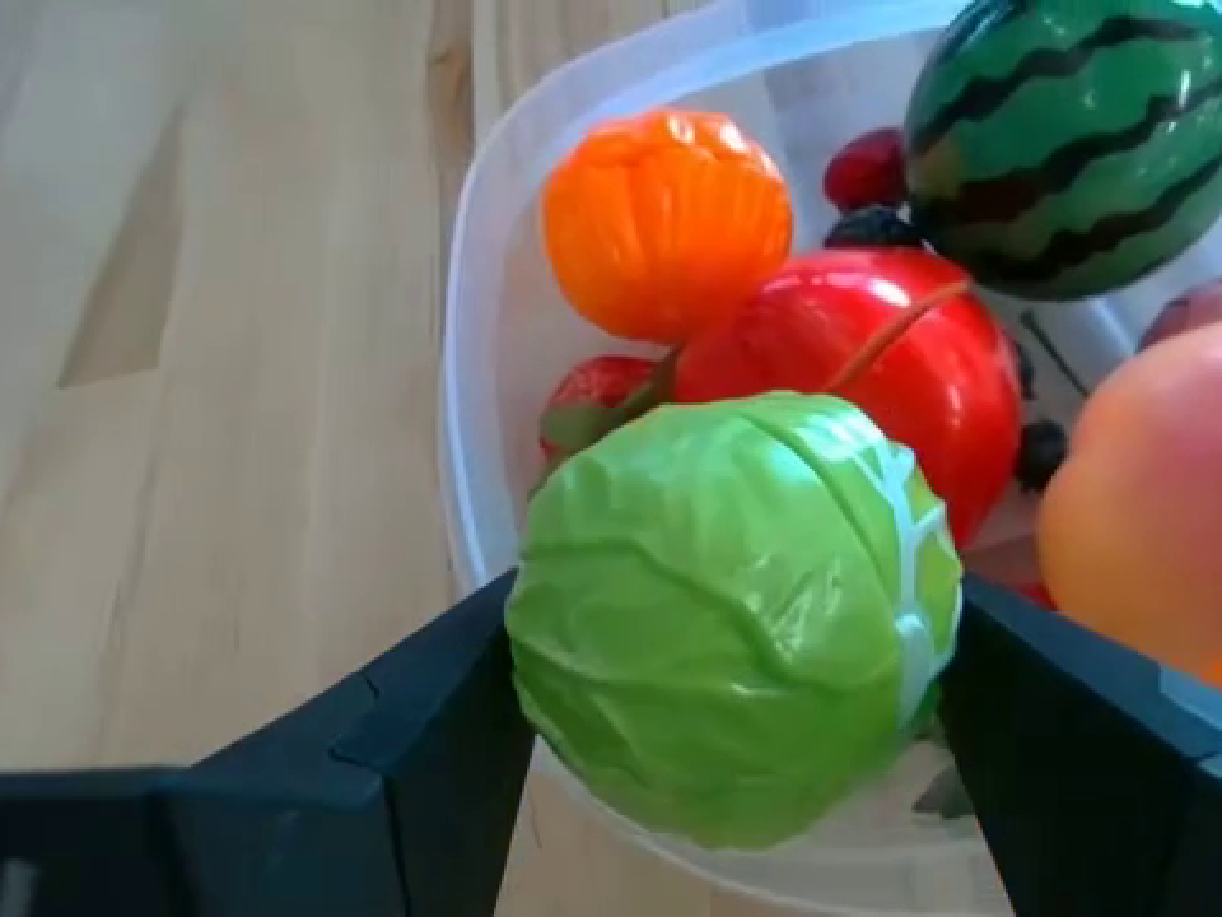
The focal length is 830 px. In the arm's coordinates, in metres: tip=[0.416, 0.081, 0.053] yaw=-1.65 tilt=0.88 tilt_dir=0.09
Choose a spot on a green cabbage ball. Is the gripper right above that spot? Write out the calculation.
Green cabbage ball: at (724, 612)
Going straight down, the gripper lands at: (740, 604)
Offset right in the image ~ 0.002 m
Offset up in the image ~ -0.012 m
Image right, in the arm's axes = (cos(yaw), sin(yaw)) = (cos(-1.65), sin(-1.65)) = (-0.079, -0.997)
Image up, in the arm's axes = (-sin(yaw), cos(yaw)) = (0.997, -0.079)
Move = offset right * image right + offset up * image up = 0.002 * (-0.079, -0.997) + (-0.012) * (0.997, -0.079) = (-0.012, -0.001) m
Target = tip + move = (0.416, 0.081) + (-0.012, -0.001) = (0.404, 0.080) m
Distance to move = sqrt((-0.012)**2 + (-0.001)**2) = 0.012 m
Lined up (within 0.02 m)? 0.012 < 0.02, so yes
